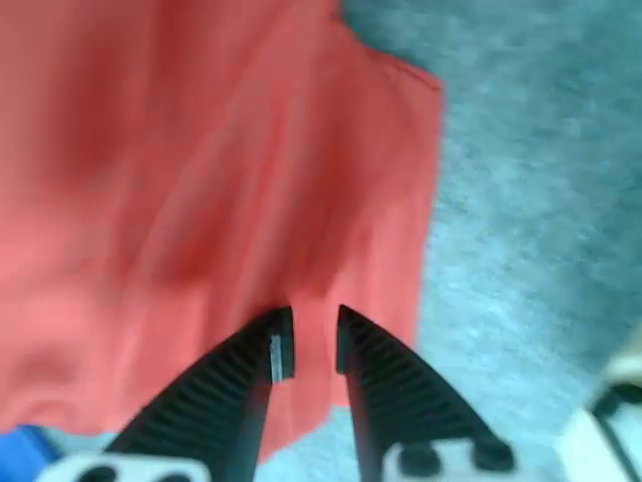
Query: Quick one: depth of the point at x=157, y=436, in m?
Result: 0.083 metres
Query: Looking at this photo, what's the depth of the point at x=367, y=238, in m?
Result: 0.131 metres
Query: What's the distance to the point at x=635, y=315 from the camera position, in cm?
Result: 15.5 centimetres
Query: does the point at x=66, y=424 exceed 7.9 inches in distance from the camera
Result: no
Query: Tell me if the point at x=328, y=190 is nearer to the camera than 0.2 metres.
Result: yes
